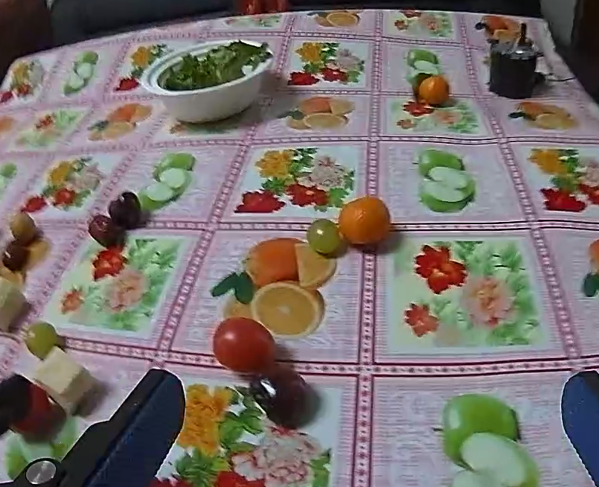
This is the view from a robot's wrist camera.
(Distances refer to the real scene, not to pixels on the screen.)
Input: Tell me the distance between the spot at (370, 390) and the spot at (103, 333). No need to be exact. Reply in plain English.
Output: In the real scene, the spot at (370, 390) and the spot at (103, 333) are separated by 18 centimetres, point to point.
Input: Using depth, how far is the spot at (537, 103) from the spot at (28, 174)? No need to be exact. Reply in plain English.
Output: Taking depth into account, the spot at (537, 103) and the spot at (28, 174) are 60 centimetres apart.
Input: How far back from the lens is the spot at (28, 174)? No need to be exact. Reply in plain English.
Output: From the lens, the spot at (28, 174) is about 46 centimetres away.
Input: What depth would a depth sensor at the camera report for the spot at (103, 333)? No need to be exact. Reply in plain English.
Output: Looking through the camera, the spot at (103, 333) is about 29 centimetres away.
